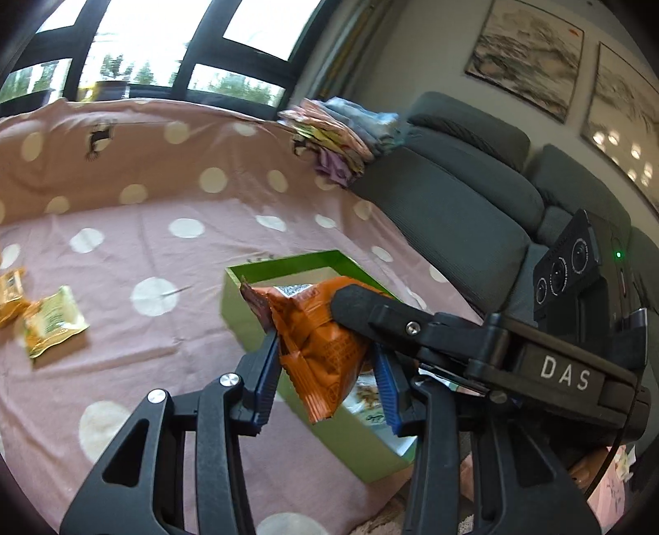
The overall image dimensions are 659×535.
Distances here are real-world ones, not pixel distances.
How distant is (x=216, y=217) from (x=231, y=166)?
0.572 ft

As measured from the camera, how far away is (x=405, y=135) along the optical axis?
37.69 inches

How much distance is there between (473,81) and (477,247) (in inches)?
37.54

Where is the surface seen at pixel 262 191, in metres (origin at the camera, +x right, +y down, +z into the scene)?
(-0.174, -0.199, 0.605)

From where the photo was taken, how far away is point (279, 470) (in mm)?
170

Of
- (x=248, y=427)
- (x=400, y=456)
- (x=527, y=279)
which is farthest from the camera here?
(x=527, y=279)

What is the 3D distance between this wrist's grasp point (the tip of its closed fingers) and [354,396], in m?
0.131

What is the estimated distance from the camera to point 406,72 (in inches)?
41.68

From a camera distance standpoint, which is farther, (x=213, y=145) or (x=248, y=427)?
(x=213, y=145)

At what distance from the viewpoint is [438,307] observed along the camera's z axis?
581 mm

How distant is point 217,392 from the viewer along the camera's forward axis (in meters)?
0.065

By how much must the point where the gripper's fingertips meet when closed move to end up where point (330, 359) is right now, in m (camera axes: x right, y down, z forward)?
(0.000, 0.000, -0.036)

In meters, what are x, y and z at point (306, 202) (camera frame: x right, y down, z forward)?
(-0.072, -0.197, 0.727)

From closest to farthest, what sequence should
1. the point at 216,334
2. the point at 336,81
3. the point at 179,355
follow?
the point at 179,355, the point at 216,334, the point at 336,81

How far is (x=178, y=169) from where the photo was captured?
1.576 ft

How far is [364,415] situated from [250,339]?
14.3 cm

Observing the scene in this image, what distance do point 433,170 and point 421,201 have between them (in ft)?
0.528

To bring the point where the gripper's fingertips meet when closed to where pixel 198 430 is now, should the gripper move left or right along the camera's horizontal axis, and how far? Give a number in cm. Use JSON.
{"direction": "left", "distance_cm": 3.4}

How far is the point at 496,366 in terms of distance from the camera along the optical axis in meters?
0.048

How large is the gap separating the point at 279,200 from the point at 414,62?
1221mm

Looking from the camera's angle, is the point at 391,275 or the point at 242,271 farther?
the point at 391,275

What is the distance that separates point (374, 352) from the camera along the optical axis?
100mm

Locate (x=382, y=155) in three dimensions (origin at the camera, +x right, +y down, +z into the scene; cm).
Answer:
(19.7, -43.4, 88.1)

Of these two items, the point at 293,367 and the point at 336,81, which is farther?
the point at 336,81

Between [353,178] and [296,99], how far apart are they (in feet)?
2.624

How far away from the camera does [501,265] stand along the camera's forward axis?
663 millimetres

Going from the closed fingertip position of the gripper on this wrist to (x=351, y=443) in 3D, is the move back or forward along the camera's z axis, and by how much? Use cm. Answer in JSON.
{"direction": "forward", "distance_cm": 5.1}
